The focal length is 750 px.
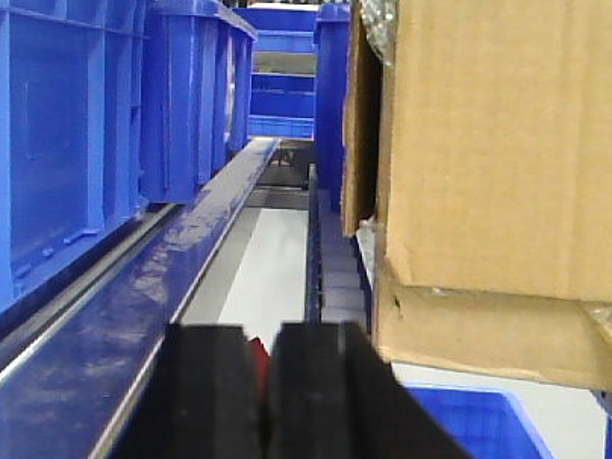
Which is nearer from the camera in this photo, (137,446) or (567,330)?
(137,446)

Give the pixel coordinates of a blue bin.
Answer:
(496, 438)

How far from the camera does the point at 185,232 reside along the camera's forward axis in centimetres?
49.3

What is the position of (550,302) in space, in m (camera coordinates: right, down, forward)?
(0.091, 0.027, 0.290)

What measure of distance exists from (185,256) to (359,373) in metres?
0.36

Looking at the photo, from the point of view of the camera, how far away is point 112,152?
0.48 m

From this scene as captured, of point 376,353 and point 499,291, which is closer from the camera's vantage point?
point 376,353

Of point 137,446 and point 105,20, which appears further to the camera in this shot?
point 105,20

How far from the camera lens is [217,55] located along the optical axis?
2.231 ft

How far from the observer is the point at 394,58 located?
0.28 metres

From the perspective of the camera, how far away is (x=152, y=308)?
1.302 feet

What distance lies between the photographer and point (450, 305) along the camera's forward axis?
0.968 ft

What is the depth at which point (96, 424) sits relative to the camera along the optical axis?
285 mm

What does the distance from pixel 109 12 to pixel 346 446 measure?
0.40 meters

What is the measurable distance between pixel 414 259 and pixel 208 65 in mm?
387

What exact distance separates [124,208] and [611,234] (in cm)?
34.7

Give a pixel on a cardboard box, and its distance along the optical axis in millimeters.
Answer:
[564,78], 270 millimeters

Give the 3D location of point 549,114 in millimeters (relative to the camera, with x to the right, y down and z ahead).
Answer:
(86, -41, 273)

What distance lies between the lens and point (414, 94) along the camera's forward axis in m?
0.28
